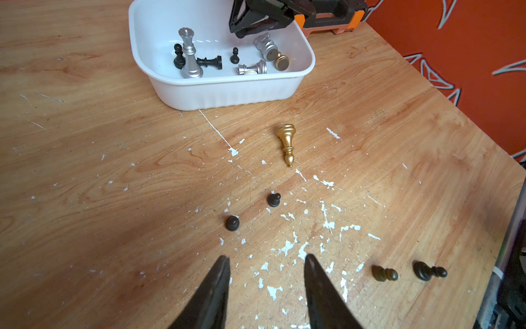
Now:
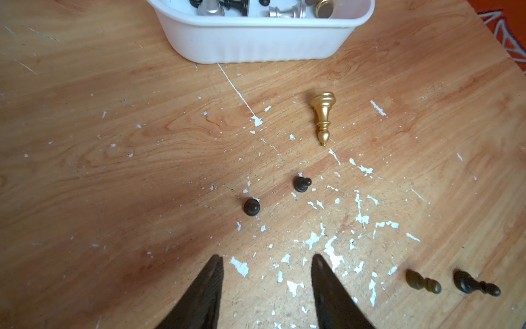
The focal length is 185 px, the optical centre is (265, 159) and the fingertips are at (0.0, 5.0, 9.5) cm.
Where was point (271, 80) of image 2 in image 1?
[244, 118]
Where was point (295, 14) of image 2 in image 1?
[258, 69]
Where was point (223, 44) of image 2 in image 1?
[202, 96]
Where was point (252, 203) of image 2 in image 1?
[232, 219]
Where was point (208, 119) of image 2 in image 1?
[192, 153]
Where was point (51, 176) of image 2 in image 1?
[54, 213]
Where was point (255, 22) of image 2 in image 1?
[226, 79]
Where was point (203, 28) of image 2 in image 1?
[186, 86]
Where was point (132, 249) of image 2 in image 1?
[126, 271]
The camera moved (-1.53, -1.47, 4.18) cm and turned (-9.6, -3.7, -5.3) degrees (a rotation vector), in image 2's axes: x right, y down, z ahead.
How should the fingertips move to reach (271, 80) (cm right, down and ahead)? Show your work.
Same point in image 1: (244, 118)
Lens distortion: small, but non-square pixels can throw off triangulation
Estimated depth ≈ 23.1 cm
Right of the camera ≈ 0.7 cm
Down from the camera ≈ -9.2 cm
From the fingertips = (right, down, depth) - fingertips = (0.7, -9.2, 23.1) - (0.0, 5.0, 9.5) = (0.7, -14.2, 13.6) cm
Between the fingers? no
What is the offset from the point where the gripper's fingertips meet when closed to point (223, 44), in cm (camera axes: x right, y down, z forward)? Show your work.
Same point in image 1: (202, 96)
Lens distortion: small, but non-square pixels can throw off triangulation
Estimated depth ≈ 18.6 cm
Right of the camera ≈ -4.3 cm
Down from the camera ≈ -10.8 cm
From the fingertips = (right, down, depth) - fingertips = (-4.3, -10.8, 18.6) - (0.0, 5.0, 9.5) = (-4.3, -15.8, 9.1) cm
Between the fingers? no
